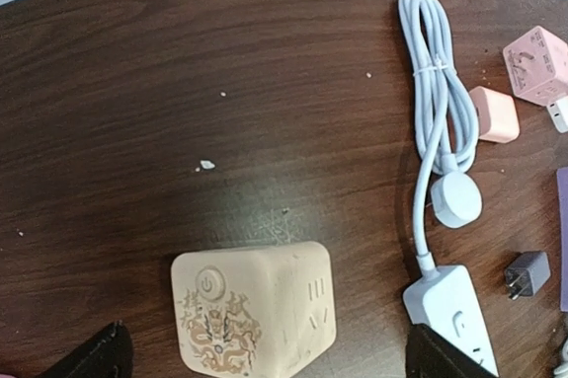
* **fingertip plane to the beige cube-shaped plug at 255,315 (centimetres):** 2.1
